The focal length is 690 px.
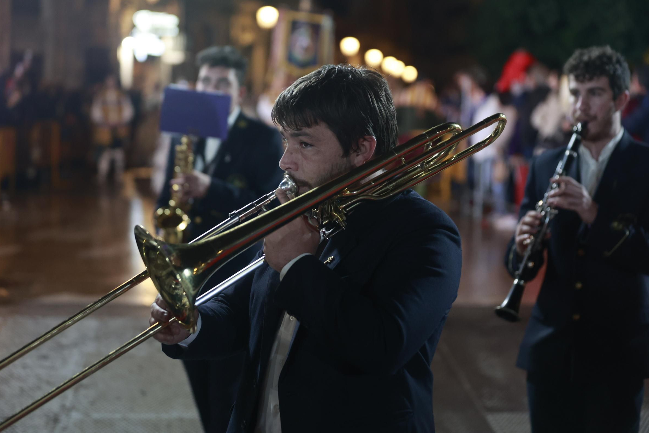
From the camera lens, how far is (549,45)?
14692mm

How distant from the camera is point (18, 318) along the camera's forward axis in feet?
16.0

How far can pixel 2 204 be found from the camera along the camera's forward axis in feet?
32.3

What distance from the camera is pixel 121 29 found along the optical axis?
19.9m

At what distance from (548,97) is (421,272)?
7.39 metres

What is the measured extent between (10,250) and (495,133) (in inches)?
244

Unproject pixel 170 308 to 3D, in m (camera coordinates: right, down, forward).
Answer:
(-0.33, 0.20, 1.49)

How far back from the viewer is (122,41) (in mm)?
19973

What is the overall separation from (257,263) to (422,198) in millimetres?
470

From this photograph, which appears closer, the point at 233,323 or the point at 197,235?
the point at 233,323

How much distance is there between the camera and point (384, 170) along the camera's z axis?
7.17 feet

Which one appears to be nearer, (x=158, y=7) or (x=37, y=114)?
(x=37, y=114)

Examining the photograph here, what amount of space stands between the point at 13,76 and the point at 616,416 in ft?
34.6

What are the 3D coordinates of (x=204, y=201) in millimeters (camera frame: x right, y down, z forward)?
(-573, -74, 3317)

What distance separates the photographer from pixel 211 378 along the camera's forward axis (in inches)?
107

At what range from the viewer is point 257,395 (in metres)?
1.75

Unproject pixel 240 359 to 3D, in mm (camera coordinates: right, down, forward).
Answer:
(-310, 529, 2565)

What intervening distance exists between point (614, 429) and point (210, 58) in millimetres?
2470

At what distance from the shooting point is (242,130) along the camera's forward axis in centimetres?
342

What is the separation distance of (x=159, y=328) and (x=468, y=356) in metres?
3.33

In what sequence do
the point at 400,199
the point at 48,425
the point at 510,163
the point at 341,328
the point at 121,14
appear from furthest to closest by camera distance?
the point at 121,14 > the point at 510,163 > the point at 48,425 > the point at 400,199 > the point at 341,328

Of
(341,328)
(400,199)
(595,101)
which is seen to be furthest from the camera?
(595,101)
